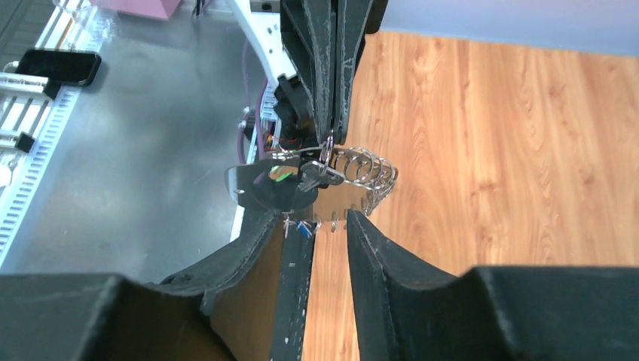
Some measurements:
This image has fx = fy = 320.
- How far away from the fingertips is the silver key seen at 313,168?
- 1.3 inches.
